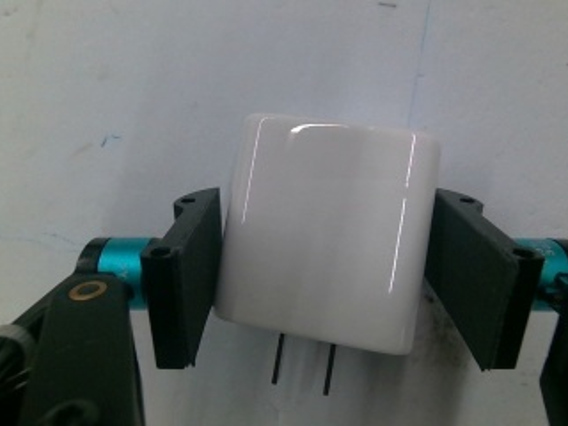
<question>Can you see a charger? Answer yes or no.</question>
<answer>Yes</answer>
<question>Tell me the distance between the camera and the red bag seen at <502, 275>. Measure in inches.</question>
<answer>I can't see the red bag here.</answer>
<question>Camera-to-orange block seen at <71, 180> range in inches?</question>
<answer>This image doesn't seem to have an orange block in it.</answer>
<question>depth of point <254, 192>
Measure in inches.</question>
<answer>Somewhere near 3.3 in.</answer>
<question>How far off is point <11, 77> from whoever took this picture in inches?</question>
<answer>It's about 5.2 in away.</answer>
